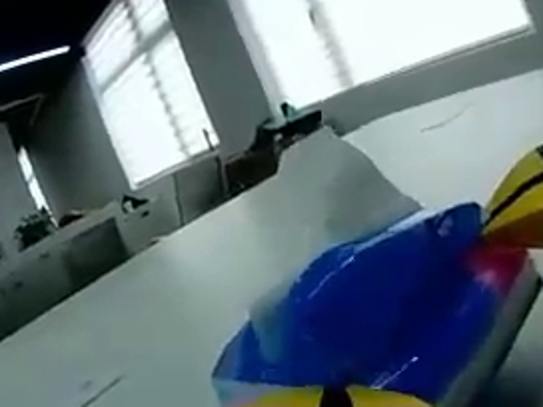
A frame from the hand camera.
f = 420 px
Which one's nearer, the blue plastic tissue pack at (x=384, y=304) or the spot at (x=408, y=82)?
The blue plastic tissue pack at (x=384, y=304) is closer.
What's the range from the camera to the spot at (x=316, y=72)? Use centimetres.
The depth is 266.5 centimetres.
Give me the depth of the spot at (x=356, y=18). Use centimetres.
It's roughly 232.5 centimetres from the lens.
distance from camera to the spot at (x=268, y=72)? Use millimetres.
I'd say 2904 millimetres.
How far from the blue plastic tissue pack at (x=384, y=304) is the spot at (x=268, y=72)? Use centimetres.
About 292.4 centimetres apart.
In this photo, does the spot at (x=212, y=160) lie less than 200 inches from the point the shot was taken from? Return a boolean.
true
